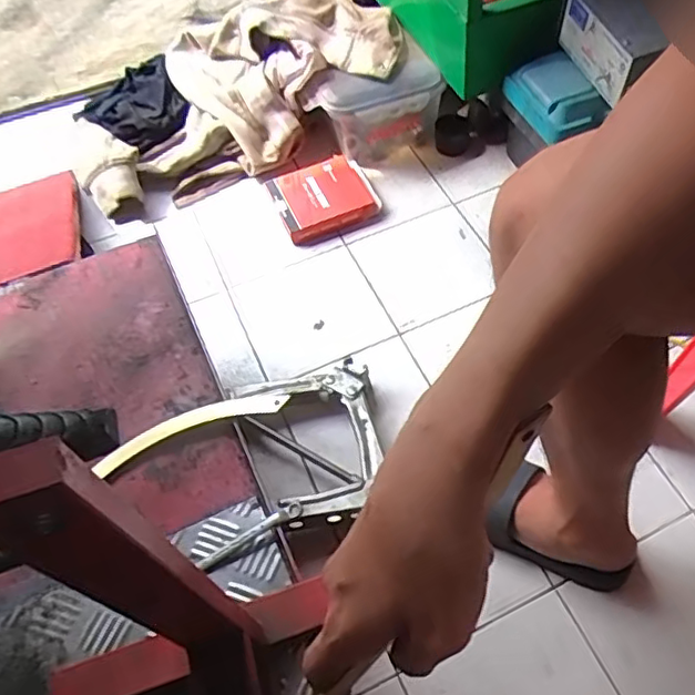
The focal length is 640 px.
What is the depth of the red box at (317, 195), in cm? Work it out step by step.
Edge pixels: (279, 216), (369, 183)
Physical size: about 16.3 cm
Size in pixels = sqrt((369 - 279)^2 + (216 - 183)^2) = 96 px
Distance = focal length * physical size / size in pixels = 640 * 16.3 / 96 = 108.7 cm
